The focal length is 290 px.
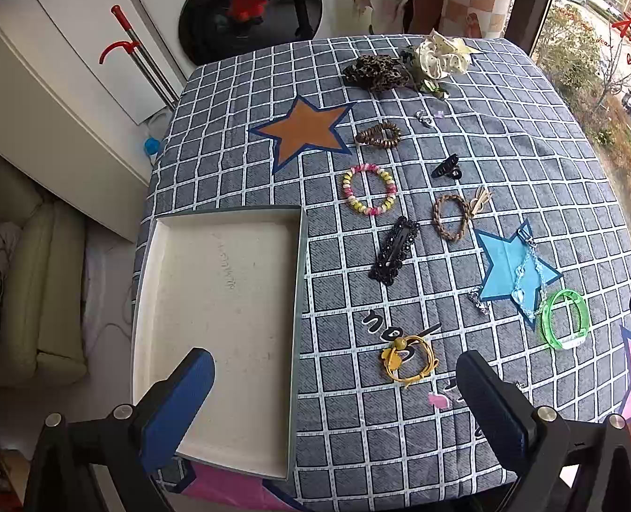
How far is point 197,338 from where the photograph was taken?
31.3 cm

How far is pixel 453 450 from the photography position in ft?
0.755

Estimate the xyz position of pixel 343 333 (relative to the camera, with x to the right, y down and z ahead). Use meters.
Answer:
(0.029, 0.081, 0.293)

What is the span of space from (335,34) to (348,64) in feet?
2.176

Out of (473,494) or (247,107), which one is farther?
(247,107)

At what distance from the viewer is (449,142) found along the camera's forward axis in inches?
13.67

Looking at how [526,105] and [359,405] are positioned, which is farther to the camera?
[526,105]

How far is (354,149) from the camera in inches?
14.40

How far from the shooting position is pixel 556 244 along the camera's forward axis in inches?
10.96

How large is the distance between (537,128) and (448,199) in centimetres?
24.7

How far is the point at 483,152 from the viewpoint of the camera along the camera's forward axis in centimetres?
33.6

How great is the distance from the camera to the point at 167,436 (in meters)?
0.069

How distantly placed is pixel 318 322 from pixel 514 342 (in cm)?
22.3

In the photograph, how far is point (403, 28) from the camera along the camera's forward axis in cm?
67.8

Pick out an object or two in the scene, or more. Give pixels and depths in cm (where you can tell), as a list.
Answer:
- desk (493, 145): 33.6 cm
- shallow white tray (218, 451): 26.5 cm
- yellow corded bracelet (408, 358)
- black beaded hair clip (393, 250): 30.9 cm

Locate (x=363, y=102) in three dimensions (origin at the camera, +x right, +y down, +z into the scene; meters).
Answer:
(0.069, -0.233, 0.389)

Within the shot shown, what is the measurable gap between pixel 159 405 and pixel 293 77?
51.7 cm

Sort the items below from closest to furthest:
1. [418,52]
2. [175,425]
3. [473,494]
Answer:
[175,425] → [473,494] → [418,52]
